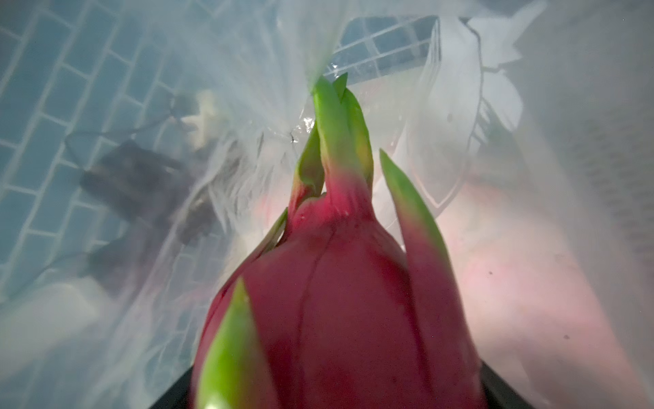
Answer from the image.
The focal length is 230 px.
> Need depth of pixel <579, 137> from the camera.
about 22.8 cm
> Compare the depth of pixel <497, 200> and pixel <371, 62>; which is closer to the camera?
pixel <497, 200>
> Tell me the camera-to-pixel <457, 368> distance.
about 6.6 cm
